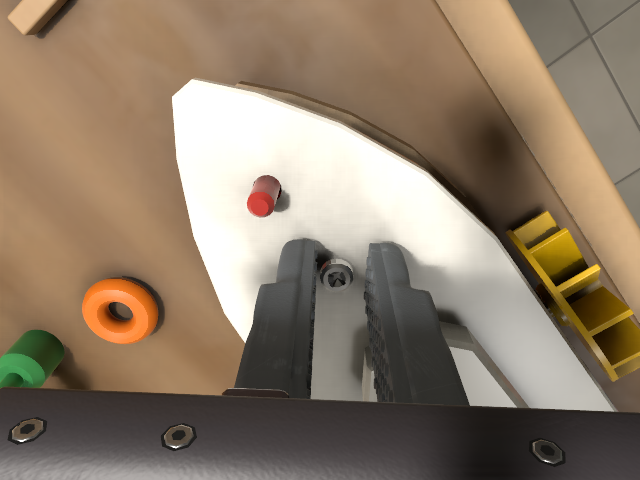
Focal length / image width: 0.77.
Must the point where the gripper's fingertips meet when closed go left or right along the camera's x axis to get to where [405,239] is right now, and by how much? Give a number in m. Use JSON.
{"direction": "right", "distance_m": 0.021}

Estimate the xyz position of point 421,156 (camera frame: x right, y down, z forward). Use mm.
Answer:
(40, -33, 194)

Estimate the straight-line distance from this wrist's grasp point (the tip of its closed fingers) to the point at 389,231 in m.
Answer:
0.020

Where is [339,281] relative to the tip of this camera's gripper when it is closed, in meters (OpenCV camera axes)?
(0.000, 0.004, -0.001)

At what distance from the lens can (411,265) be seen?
164mm

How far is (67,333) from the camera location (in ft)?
0.787

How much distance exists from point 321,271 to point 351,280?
0.033ft

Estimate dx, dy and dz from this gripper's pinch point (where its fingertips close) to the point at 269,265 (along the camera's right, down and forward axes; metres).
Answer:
(-0.024, -0.001, 0.002)

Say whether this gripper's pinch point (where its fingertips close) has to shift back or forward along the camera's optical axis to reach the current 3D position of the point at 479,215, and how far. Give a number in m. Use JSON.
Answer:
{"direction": "forward", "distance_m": 0.047}

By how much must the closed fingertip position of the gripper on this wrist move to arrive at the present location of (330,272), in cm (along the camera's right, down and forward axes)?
(-0.3, 0.1, -0.4)

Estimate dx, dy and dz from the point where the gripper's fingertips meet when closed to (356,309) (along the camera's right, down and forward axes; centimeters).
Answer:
(0.6, 1.5, 0.8)

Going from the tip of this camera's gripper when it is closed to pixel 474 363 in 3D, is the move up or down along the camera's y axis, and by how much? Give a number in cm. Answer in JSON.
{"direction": "down", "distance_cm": 3.2}

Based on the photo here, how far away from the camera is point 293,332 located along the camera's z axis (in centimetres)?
11.2

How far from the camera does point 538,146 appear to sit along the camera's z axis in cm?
21.4

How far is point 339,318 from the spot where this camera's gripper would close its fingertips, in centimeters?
2.1

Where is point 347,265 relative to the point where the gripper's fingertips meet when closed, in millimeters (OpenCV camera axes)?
(2, -1, -3)

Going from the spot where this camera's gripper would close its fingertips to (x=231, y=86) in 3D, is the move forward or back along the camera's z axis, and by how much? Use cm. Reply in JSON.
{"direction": "back", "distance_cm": 2.0}

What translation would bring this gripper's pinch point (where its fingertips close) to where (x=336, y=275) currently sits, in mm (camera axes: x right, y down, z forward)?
(-1, 2, 0)
